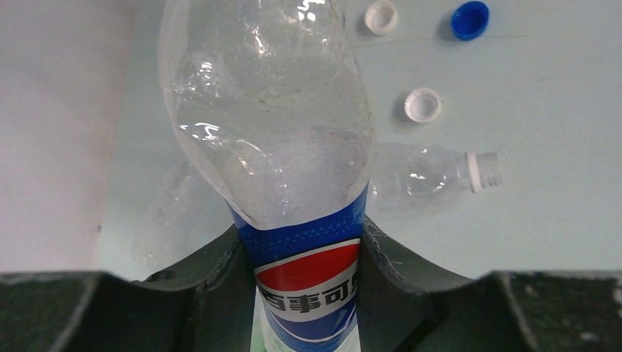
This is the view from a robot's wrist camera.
Operator: Measuring x from the photo's centre, increasing to the left, is the blue cap @ column 469, row 18's horizontal error negative or positive?
Robot: negative
Operator: To get rid of the blue cap @ column 469, row 18 with a single half-width crop, which side should I cut away, right or left?
Robot: right
